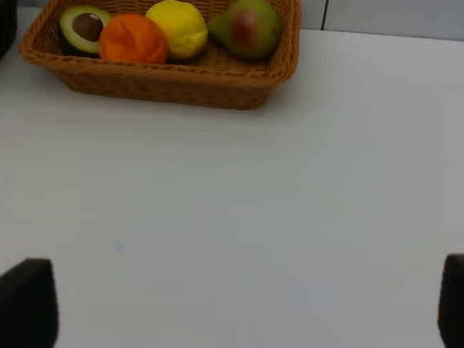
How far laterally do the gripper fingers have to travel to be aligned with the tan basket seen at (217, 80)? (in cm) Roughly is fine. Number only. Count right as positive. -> -2
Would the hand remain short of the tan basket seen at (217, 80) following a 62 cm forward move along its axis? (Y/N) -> N
